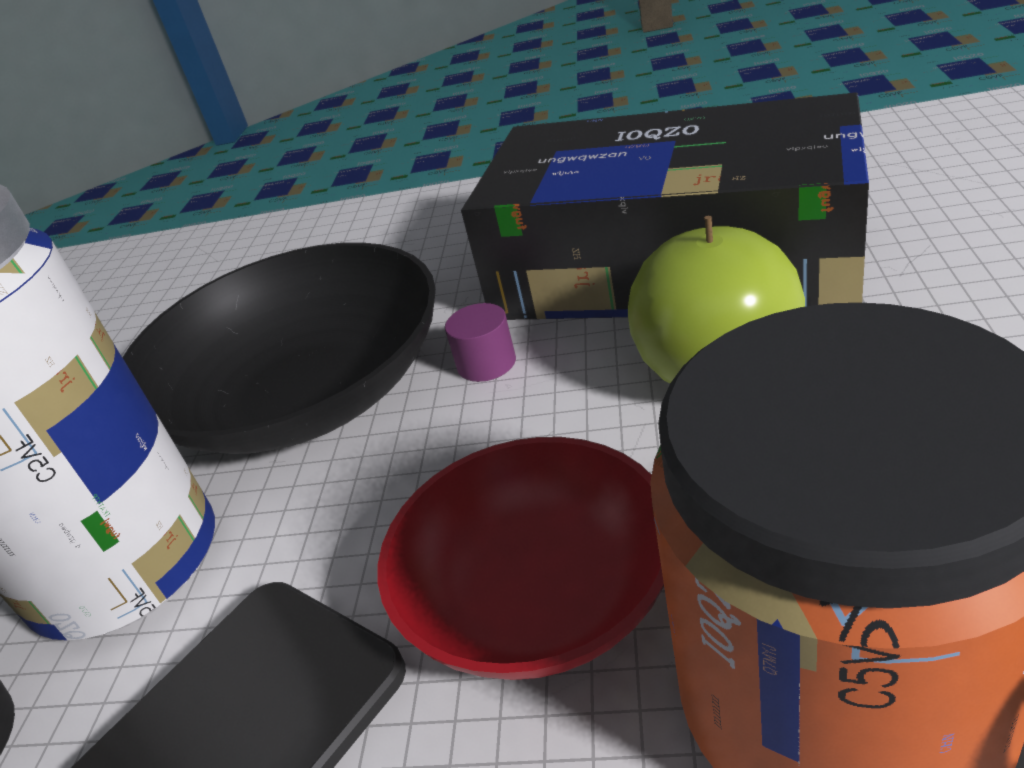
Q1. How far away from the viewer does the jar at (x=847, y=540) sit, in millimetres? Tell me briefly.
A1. Roughly 147 millimeters.

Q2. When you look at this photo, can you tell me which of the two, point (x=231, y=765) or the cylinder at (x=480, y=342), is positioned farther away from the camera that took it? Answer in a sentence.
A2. It's the cylinder at (x=480, y=342).

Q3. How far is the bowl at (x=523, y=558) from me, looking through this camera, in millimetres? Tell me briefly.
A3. Around 293 millimeters.

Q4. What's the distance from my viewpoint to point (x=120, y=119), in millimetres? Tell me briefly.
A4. Somewhere near 2988 millimeters.

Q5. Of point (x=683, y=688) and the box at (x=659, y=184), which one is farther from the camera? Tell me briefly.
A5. The box at (x=659, y=184), by depth.

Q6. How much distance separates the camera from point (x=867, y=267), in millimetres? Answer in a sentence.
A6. That's 395 millimeters.

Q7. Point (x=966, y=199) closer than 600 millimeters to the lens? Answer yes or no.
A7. yes

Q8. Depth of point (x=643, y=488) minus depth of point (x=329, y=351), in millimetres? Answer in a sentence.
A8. That's about -145 millimeters.

